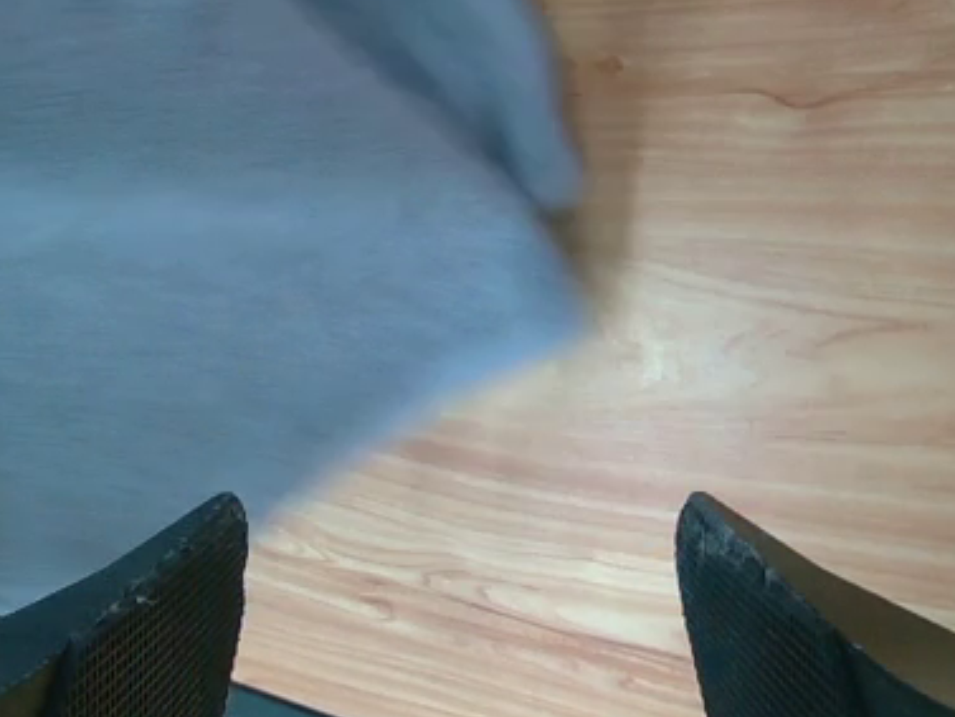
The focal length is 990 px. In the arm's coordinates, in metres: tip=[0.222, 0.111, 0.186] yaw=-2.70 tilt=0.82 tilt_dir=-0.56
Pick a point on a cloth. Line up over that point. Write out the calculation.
Cloth: pixel (122, 158)
Spot straight below the gripper: (756, 344)
Gap right in the image ≈ -0.240 m
Gap up in the image ≈ 0.058 m
Image right, in the arm's axes = (cos(yaw), sin(yaw)) = (cos(-2.70), sin(-2.70)) = (-0.904, -0.427)
Image up, in the arm's axes = (-sin(yaw), cos(yaw)) = (0.427, -0.904)
Move = gap right * image right + gap up * image up = -0.240 * (-0.904, -0.427) + 0.058 * (0.427, -0.904) = (0.242, 0.050) m
Goal = tip + move = (0.222, 0.111) + (0.242, 0.050) = (0.464, 0.161) m
Distance to move = sqrt(0.242^2 + 0.050^2) = 0.247 m
Lined up before the move (within 0.02 m)? 0.247 >= 0.02, so no
